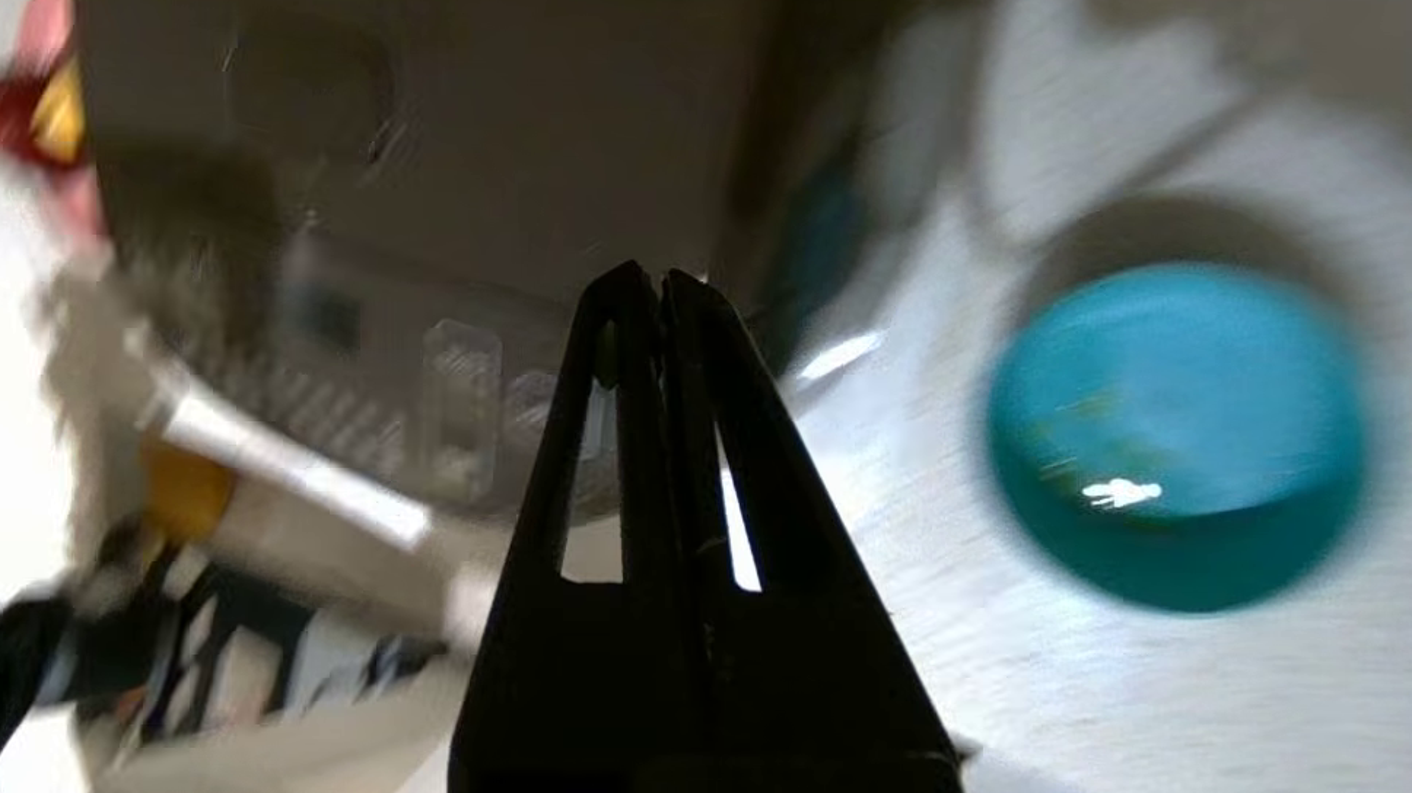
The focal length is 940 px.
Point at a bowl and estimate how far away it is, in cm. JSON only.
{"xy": [1179, 435], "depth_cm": 32.1}
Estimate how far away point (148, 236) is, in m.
0.311
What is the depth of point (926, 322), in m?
0.370
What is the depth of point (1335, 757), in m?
0.319
